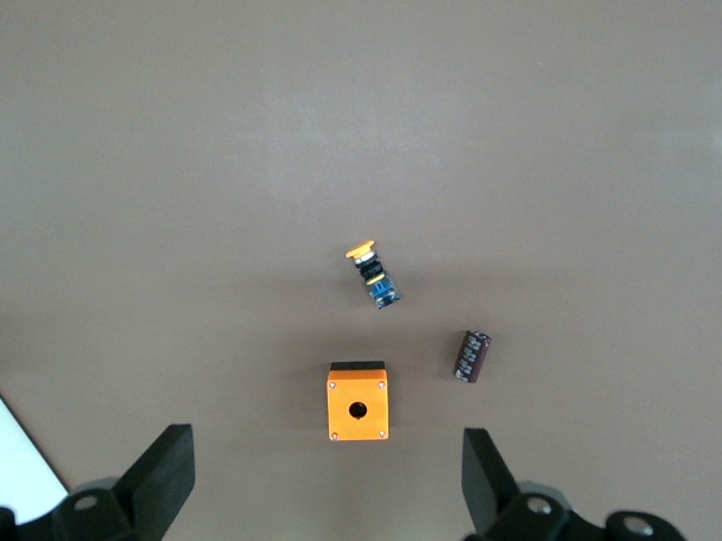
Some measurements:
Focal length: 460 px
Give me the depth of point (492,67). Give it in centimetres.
It's roughly 54.5 cm from the lens.
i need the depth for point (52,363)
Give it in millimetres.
606 mm from the camera.
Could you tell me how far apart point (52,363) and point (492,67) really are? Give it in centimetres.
My estimate is 67.7 cm.
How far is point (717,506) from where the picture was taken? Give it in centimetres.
Close to 63.8 cm.
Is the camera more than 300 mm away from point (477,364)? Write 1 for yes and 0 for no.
1
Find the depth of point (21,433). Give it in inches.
I'd estimate 24.2 in.
